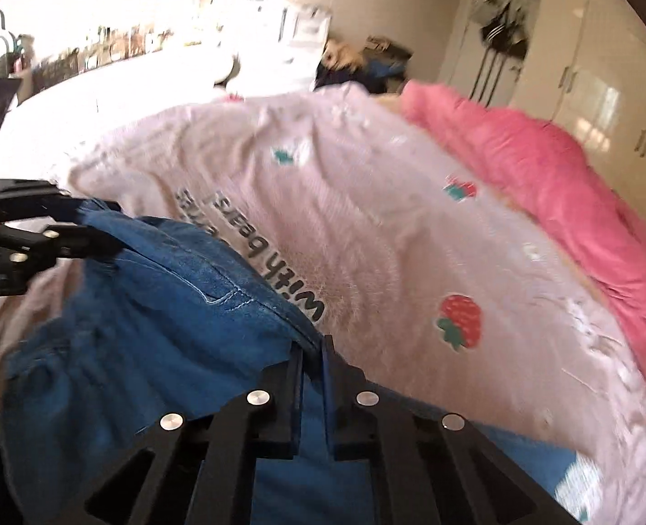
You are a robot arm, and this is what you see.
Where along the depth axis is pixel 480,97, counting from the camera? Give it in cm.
~231 cm.
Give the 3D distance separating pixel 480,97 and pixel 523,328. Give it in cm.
~318 cm.
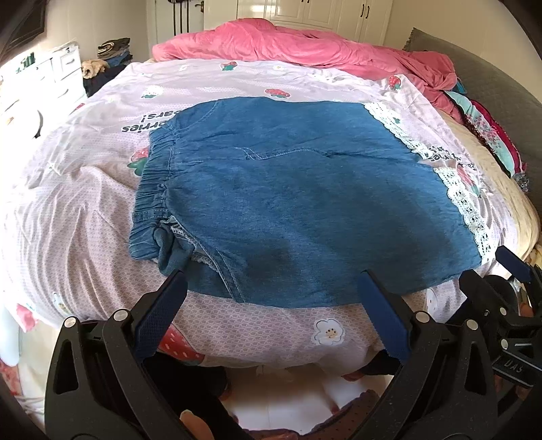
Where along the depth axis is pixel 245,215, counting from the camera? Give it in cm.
~18 cm.
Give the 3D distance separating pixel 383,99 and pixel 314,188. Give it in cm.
~55 cm.
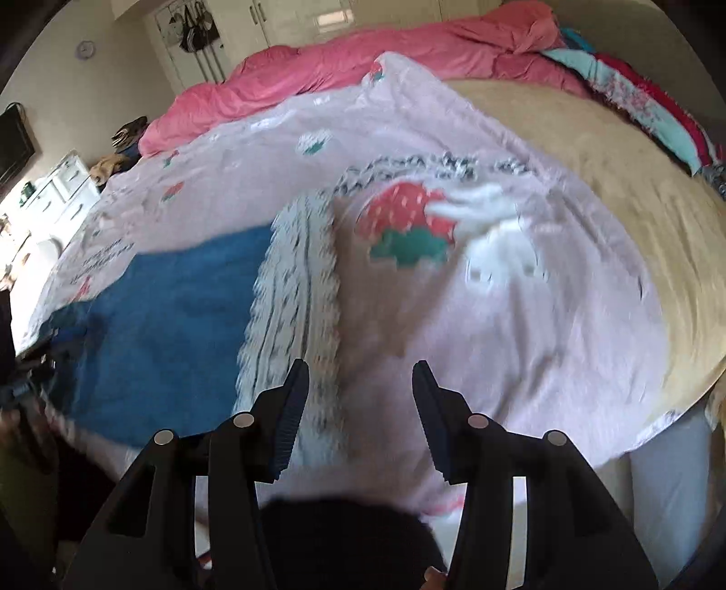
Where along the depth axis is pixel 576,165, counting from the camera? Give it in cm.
~25 cm.
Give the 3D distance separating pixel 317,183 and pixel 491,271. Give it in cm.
~22 cm.
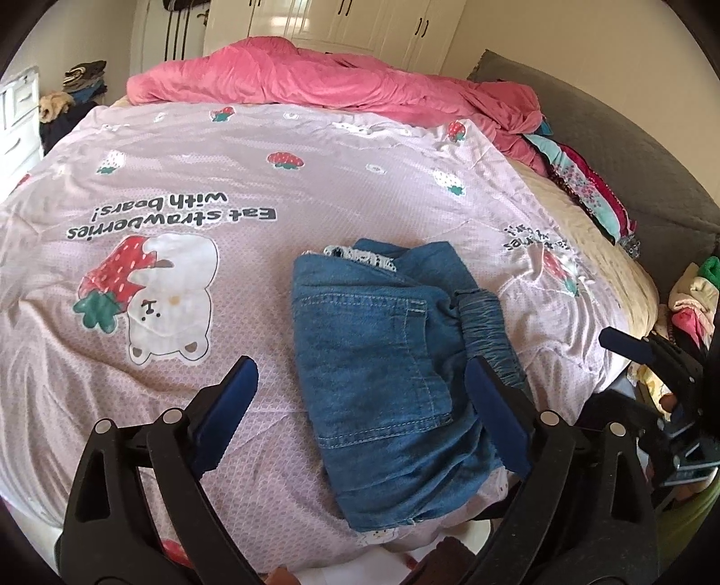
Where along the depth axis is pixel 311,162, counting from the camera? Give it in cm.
~40 cm.
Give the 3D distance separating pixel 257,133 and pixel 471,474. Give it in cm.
~55 cm.
